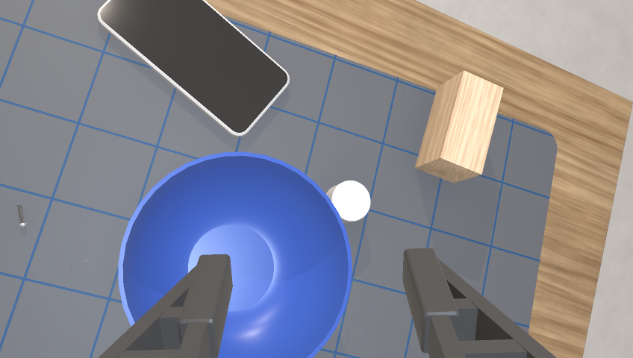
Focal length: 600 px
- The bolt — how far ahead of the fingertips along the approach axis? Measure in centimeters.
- Approximately 26.9 cm
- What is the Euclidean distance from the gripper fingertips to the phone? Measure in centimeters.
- Approximately 37.2 cm
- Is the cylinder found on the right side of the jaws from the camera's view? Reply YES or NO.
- YES
